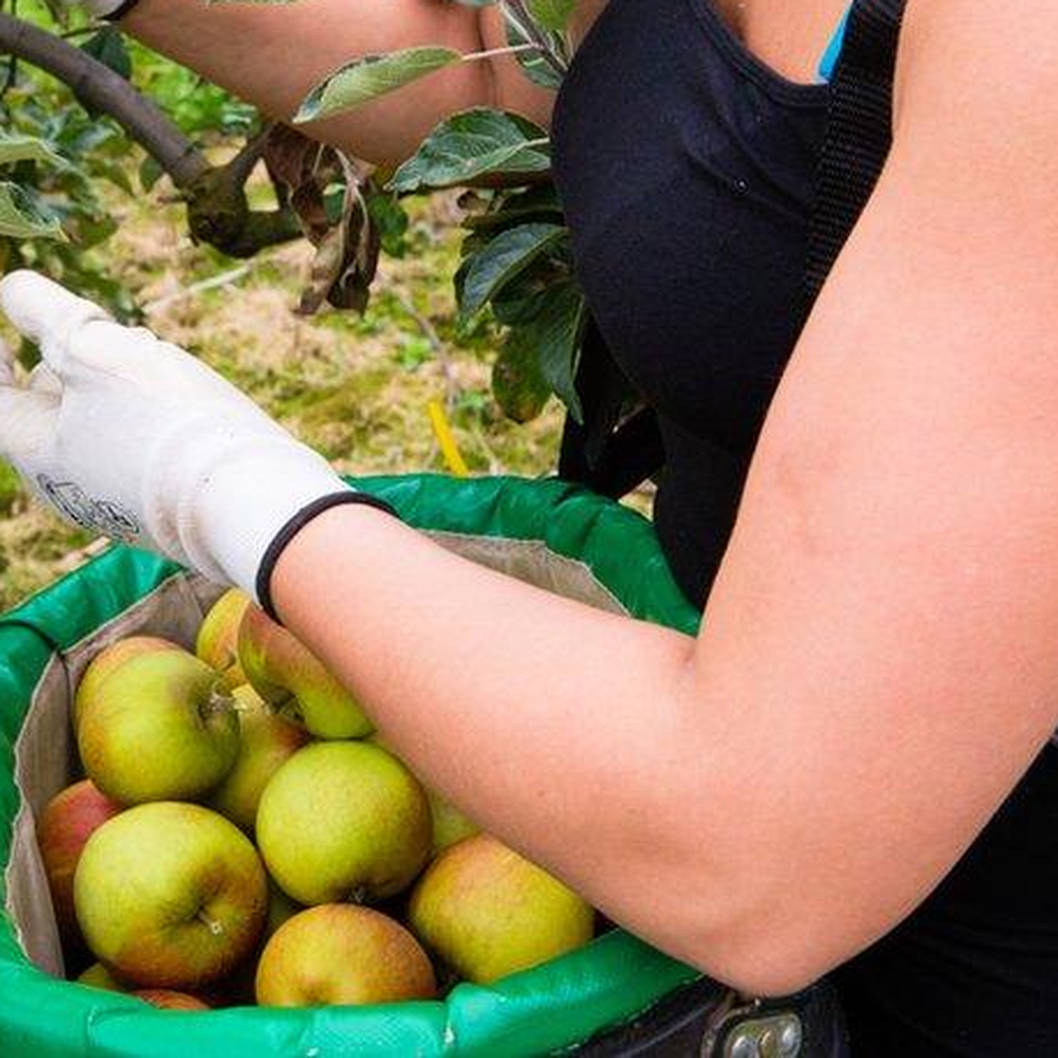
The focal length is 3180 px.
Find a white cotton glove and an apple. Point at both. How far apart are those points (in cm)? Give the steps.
White cotton glove: pixel (142, 437), depth: about 121.2 cm
Apple: pixel (169, 895), depth: about 122.2 cm
Gap across the image: about 17.6 cm
Depth gap = 122.2 - 121.2 = 1.0 cm
Distance = sqrt(gap across the image^2 + depth gap^2) = sqrt(17.6^2 + 1.0^2) = 17.6 cm
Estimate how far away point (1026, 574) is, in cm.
95.3
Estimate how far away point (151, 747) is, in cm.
127.3
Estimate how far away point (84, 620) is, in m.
1.371
